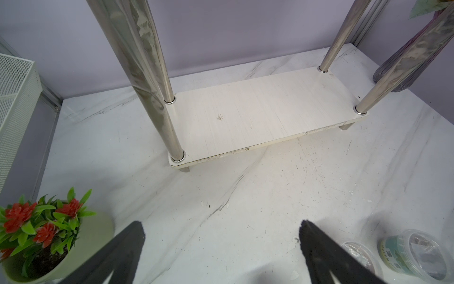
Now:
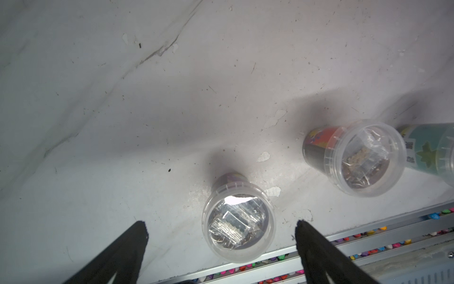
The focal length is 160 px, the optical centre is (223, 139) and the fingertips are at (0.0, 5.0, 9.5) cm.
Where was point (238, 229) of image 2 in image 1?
out of view
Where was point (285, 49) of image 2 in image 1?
[286, 199]
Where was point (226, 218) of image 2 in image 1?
out of view
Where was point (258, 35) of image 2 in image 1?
[270, 193]
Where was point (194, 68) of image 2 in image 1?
[238, 215]
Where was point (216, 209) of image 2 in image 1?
out of view
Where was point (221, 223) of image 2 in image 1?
out of view
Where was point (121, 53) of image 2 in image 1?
[200, 211]
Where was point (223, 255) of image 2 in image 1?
out of view
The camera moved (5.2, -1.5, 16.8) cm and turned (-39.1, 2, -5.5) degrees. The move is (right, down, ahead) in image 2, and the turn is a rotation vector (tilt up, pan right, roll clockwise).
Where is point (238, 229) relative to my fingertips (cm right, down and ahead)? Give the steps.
Same point in image 1: out of view, so can't triangulate
Depth by eye ≈ 15.2 cm
Right of the camera ≈ 1.5 cm
Down from the camera ≈ 8.0 cm
From the fingertips = (right, down, depth) - fingertips = (1.5, 8.0, 15.2) - (0.0, 5.0, 9.5) = (1.5, 3.0, 5.7) cm
If I closed now, would that point be between the fingertips? no
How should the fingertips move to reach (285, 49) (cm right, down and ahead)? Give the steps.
Same point in image 1: (286, 199)
Lens distortion: small, but non-square pixels can throw off triangulation
Depth by eye ≈ 19.3 cm
Right of the camera ≈ 7.5 cm
Down from the camera ≈ -10.3 cm
From the fingertips = (right, down, depth) - fingertips = (7.5, -10.3, 19.3) - (0.0, 5.0, 9.5) = (7.5, -15.3, 9.8) cm
If I closed now, would that point be between the fingertips? no
